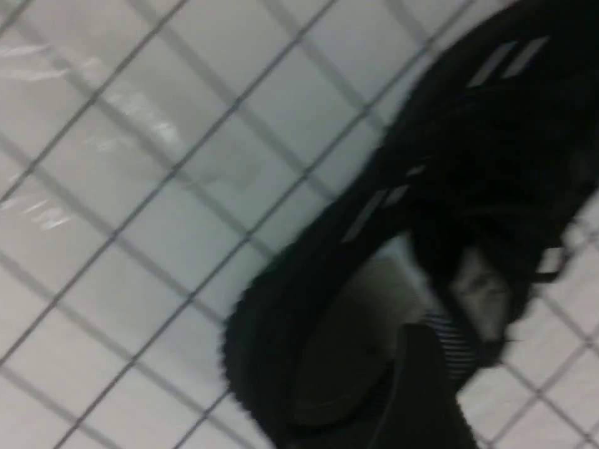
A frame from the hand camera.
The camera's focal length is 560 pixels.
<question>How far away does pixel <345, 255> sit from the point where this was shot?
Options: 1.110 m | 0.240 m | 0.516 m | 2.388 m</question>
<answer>0.240 m</answer>
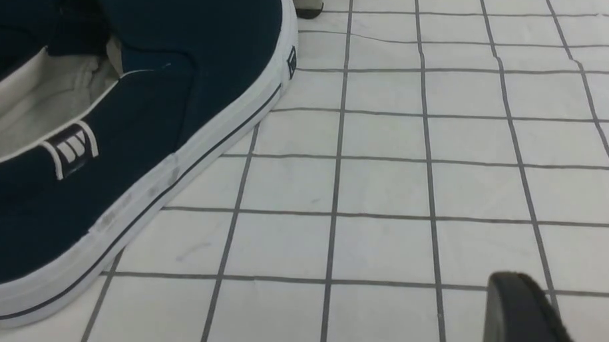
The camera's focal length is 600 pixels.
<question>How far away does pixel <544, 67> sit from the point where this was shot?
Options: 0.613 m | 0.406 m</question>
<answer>0.406 m</answer>
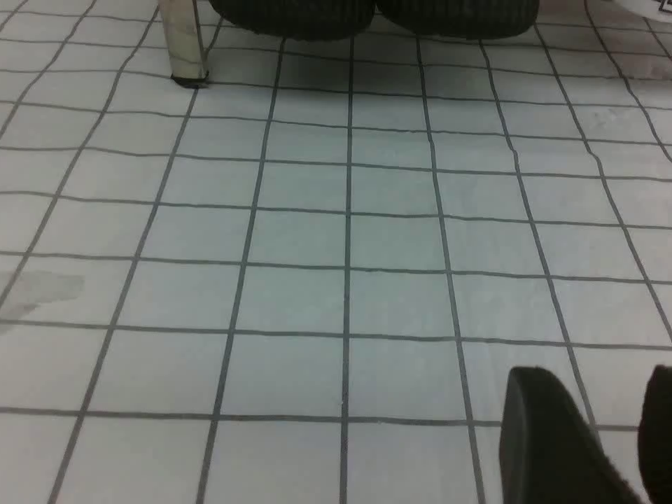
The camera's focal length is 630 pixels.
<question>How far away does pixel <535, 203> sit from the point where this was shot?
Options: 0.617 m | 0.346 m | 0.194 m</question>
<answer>0.346 m</answer>
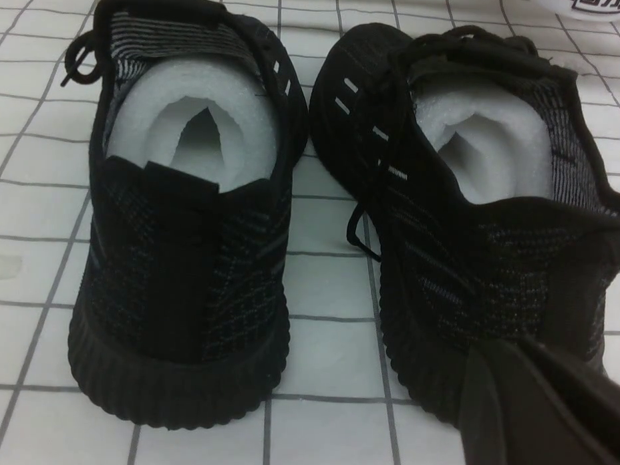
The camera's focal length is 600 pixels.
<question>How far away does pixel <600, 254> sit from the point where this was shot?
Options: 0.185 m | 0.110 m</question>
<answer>0.185 m</answer>
